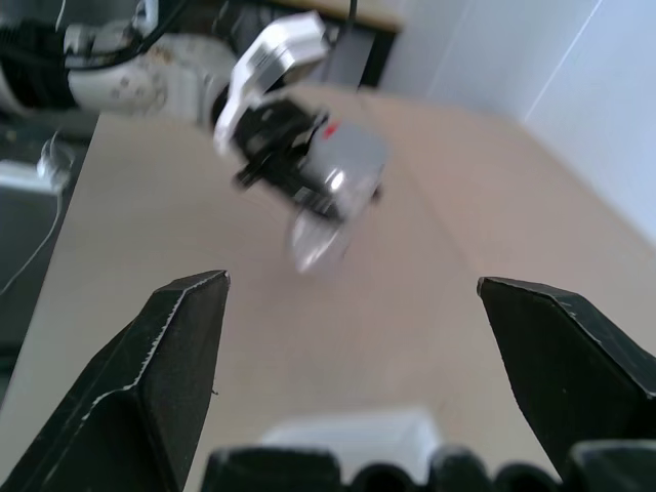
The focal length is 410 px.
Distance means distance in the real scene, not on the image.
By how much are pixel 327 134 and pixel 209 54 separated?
0.384 ft

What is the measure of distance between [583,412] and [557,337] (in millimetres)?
13

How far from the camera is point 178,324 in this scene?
70mm

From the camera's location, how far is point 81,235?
1.121 feet

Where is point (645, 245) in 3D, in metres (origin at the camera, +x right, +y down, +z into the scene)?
(0.513, 0.000, 0.636)

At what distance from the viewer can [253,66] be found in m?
0.256

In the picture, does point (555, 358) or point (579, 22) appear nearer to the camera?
point (555, 358)

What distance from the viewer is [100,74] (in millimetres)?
301

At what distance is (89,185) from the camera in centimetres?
38.3

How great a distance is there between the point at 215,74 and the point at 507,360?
293 mm

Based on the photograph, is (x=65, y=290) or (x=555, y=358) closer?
(x=555, y=358)

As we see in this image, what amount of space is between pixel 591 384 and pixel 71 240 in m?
0.372

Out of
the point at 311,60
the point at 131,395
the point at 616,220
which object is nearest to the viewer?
the point at 131,395

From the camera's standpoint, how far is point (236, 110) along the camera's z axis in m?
0.270

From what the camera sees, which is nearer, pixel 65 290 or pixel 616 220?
pixel 65 290

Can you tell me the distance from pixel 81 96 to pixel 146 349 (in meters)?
0.325

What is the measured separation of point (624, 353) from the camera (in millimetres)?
63

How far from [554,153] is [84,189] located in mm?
833

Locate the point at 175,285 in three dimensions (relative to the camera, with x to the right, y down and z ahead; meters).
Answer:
(-0.030, 0.008, 0.083)

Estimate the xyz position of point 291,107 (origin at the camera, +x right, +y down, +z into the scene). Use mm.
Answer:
(-21, -95, 278)

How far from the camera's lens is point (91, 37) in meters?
0.304

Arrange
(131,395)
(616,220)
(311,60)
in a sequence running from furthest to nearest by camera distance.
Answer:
(616,220)
(311,60)
(131,395)

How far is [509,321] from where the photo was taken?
0.292ft
